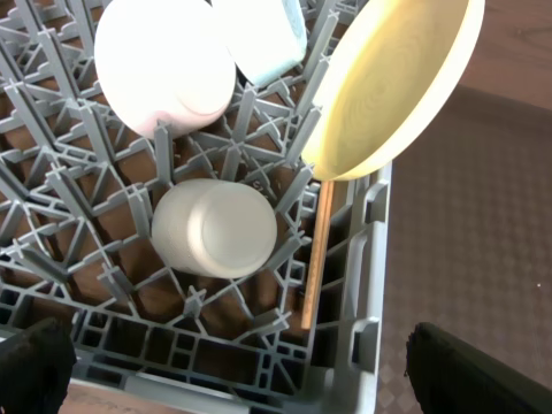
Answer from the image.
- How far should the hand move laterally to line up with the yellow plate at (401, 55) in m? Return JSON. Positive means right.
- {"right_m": 0.127}
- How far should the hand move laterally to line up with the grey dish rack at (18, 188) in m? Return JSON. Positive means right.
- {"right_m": -0.172}
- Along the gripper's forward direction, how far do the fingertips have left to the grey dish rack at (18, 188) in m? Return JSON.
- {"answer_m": 0.196}
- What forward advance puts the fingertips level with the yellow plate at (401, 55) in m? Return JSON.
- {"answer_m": 0.242}
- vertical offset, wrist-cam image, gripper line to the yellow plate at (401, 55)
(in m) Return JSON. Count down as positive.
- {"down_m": -0.051}
